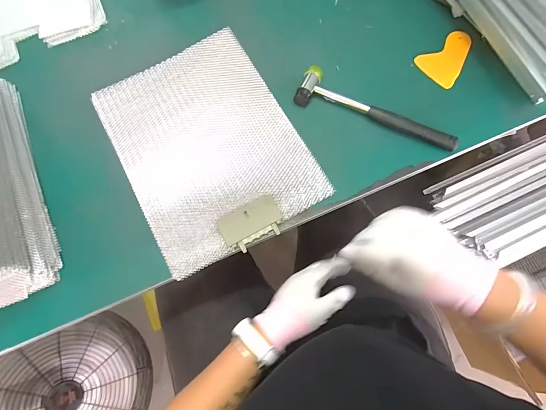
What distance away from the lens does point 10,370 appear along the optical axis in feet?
2.400

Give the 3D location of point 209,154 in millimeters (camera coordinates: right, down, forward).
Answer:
(-94, -75, 463)

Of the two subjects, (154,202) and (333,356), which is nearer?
(333,356)

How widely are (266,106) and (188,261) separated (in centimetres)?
25.7

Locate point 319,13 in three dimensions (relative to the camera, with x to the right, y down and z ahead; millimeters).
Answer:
(79, -324, 524)

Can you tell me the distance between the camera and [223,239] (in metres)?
0.428

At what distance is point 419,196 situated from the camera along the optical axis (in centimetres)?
64.5

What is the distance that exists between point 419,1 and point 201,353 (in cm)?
68.9

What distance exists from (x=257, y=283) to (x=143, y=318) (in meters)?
0.460

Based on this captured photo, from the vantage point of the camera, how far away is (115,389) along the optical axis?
0.865 meters

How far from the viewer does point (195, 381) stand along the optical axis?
15.21 inches

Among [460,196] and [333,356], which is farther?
[460,196]

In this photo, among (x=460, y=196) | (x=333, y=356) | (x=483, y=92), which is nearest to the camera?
(x=333, y=356)

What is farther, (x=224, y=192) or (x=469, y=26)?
(x=469, y=26)

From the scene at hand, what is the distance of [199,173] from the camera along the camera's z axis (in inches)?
17.96

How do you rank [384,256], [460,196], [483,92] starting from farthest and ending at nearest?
[460,196]
[483,92]
[384,256]

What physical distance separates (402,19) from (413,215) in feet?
1.138

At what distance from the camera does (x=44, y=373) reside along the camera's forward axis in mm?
770

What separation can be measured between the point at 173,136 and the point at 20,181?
0.216 m

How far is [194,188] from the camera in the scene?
1.476ft

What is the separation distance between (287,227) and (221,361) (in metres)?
0.194

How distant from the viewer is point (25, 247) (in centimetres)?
39.1

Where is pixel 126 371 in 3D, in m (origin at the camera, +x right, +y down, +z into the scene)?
(-0.425, 0.482, 0.898)
